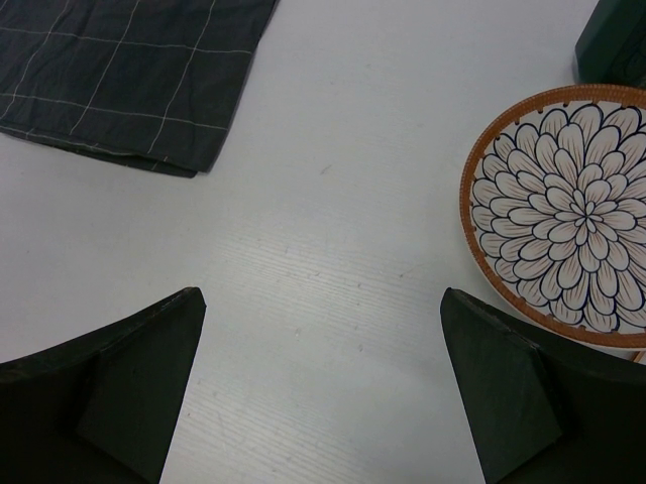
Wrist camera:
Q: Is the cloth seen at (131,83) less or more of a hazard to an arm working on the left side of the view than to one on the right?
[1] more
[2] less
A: [1]
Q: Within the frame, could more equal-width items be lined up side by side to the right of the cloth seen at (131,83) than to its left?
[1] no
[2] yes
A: [2]
